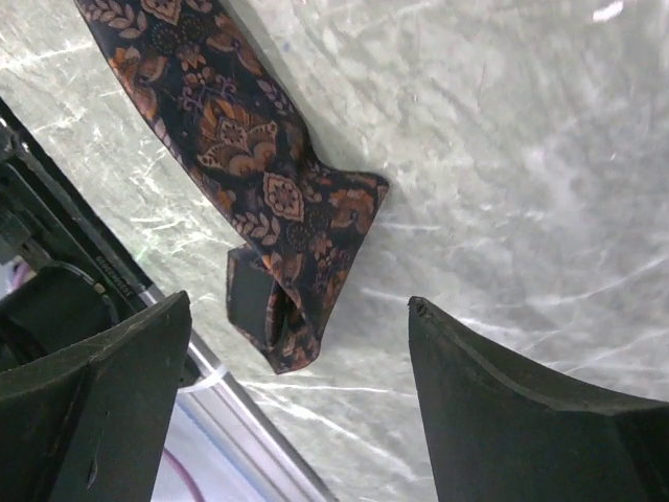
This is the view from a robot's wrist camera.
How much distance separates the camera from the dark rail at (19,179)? 28.3 centimeters
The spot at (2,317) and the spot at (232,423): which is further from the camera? the spot at (232,423)
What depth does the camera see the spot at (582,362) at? 22.6 centimeters
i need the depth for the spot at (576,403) 6.5 centimeters
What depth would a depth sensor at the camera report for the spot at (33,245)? 31.4 centimeters
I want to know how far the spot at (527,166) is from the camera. 18.4 centimeters
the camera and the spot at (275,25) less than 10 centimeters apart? no
